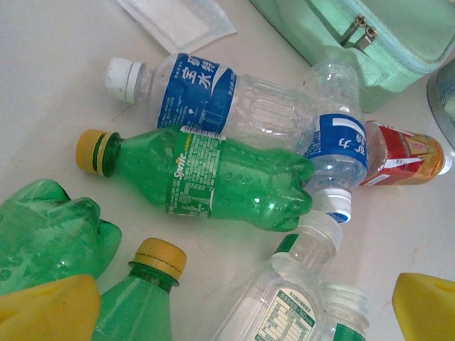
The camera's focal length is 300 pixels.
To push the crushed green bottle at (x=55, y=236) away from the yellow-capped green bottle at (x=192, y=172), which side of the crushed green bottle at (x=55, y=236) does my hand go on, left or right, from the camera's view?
Right.
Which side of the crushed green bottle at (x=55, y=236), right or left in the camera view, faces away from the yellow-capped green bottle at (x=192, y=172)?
Left.
